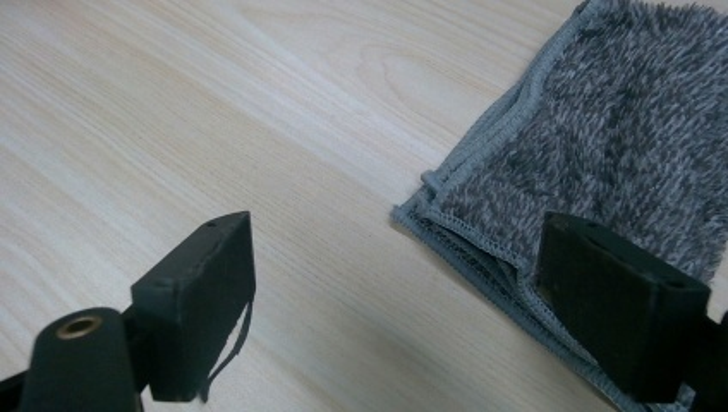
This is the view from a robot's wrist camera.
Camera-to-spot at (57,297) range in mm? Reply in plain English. 157 mm, roughly.
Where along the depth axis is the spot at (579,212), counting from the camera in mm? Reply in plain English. The spot at (579,212) sits about 152 mm away.
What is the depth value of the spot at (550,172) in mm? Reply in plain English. Maybe 159 mm.
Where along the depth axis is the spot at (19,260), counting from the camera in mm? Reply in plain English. 163 mm.
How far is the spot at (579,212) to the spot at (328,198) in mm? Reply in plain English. Approximately 107 mm.
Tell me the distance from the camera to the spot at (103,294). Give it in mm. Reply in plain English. Its depth is about 157 mm.
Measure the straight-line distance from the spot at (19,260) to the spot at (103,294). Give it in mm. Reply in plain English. ~43 mm
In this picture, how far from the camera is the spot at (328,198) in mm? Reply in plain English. The spot at (328,198) sits about 173 mm away.
